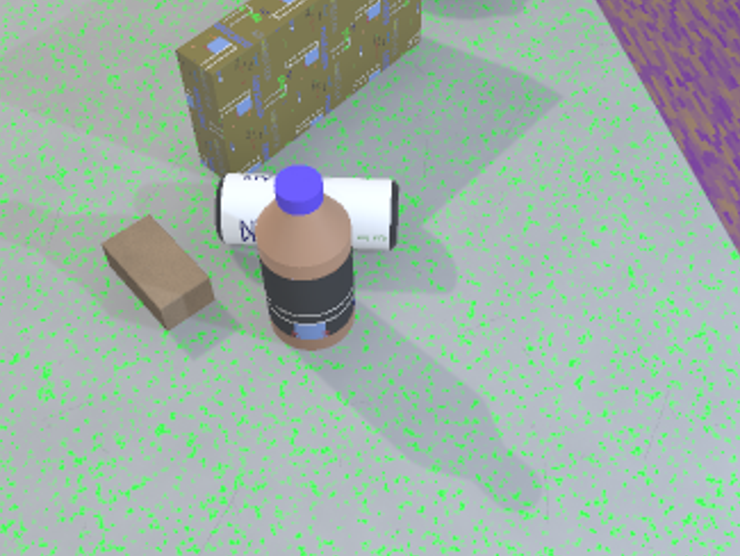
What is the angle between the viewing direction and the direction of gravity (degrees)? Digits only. 35
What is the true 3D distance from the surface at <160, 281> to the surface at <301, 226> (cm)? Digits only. 14.6
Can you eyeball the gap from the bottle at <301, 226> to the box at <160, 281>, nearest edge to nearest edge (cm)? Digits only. 4.2
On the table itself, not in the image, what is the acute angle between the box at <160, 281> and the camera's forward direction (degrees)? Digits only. 40
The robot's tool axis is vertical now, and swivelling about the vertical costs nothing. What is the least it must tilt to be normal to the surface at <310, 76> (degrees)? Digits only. 90
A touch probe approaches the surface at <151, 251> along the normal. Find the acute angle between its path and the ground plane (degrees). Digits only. 90
